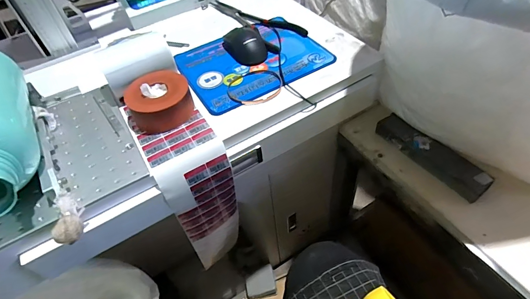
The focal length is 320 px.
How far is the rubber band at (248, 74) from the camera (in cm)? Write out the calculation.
Edges: (226, 94), (282, 81)
True size ≈ 10.0 cm
Size in pixels = √((282 − 226)² + (94 − 81)²) = 57 px
Depth = focal length × true size / size in pixels = 320 × 10.0 / 57 = 56.1 cm
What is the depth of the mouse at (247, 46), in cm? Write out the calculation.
Edges: (222, 46), (265, 46)
True size ≈ 8.5 cm
Size in pixels = 265 − 222 = 43 px
Depth = focal length × true size / size in pixels = 320 × 8.5 / 43 = 63.3 cm
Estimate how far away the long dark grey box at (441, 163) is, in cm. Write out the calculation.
Edges: (383, 118), (484, 192)
True size ≈ 21.9 cm
Size in pixels = √((484 − 383)² + (192 − 118)²) = 125 px
Depth = focal length × true size / size in pixels = 320 × 21.9 / 125 = 56.1 cm
